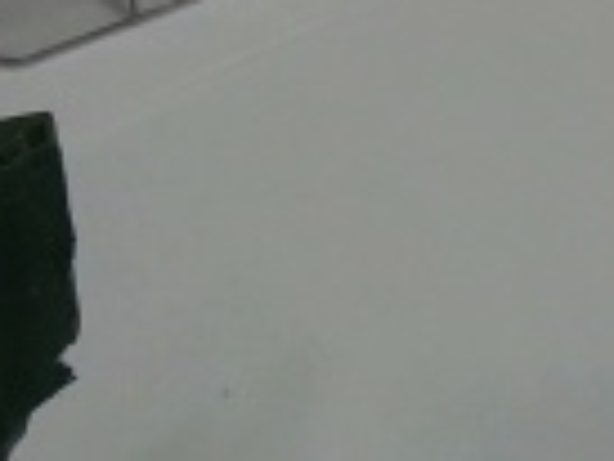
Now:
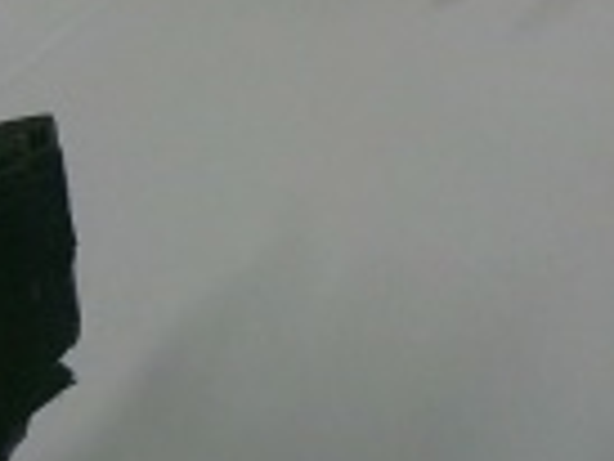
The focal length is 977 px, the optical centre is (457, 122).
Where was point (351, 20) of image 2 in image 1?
[544, 65]
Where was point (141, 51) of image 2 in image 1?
[368, 53]
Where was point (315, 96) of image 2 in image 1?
[509, 109]
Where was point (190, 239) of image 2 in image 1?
[393, 184]
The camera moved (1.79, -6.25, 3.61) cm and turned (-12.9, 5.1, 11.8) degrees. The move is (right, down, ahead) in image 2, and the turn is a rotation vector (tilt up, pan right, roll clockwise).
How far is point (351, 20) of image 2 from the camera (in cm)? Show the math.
In image 1: (544, 65)
Lens distortion: small
Without the rotation = (544, 65) rotated by (12.9, -5.1, -11.8) degrees = (422, -169)
Shift in y = -169 - 20 = -189 px
Pixels from centre = -169 - 122 = -291 px
Depth = (focal length * move down - pixels from centre * move ahead) / shift = (977 * (-6.25) - (-291) * 3.61) / (-189) = (-6106.25 - (-1050.51)) / (-189) = -5055.74 / (-189) = 26.7 cm
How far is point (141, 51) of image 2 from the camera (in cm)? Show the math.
In image 1: (368, 53)
Lens distortion: small
Without the rotation = (368, 53) rotated by (12.9, -5.1, -11.8) degrees = (238, -146)
Shift in y = -146 - 51 = -197 px
Pixels from centre = -146 - 122 = -268 px
Depth = (focal length * move down - pixels from centre * move ahead) / shift = (977 * (-6.25) - (-268) * 3.61) / (-197) = (-6106.25 - (-967.48)) / (-197) = -5138.77 / (-197) = 26.1 cm
